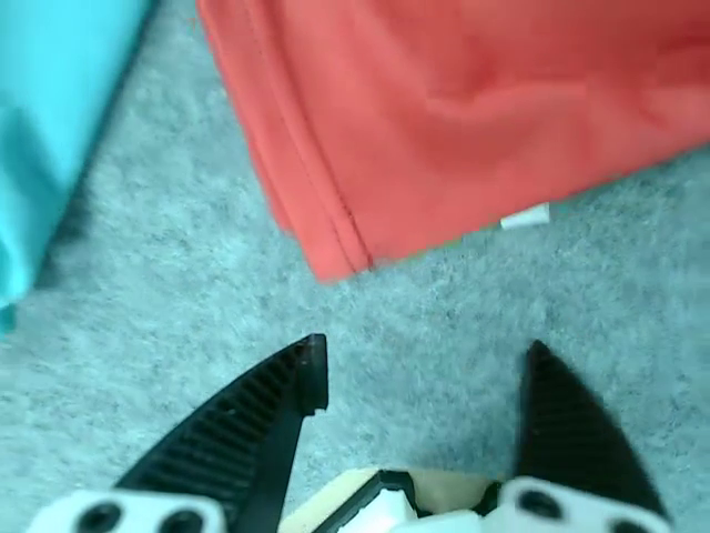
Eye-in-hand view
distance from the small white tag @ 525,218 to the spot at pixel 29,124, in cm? That's roughly 15.0cm.
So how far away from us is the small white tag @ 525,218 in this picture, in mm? Roughly 166mm.
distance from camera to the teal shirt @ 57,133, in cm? Estimated at 14.3cm.
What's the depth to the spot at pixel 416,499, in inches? Somewhere near 8.8in.
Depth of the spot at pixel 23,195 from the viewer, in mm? It's roughly 143mm from the lens.
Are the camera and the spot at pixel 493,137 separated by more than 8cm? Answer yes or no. Yes.
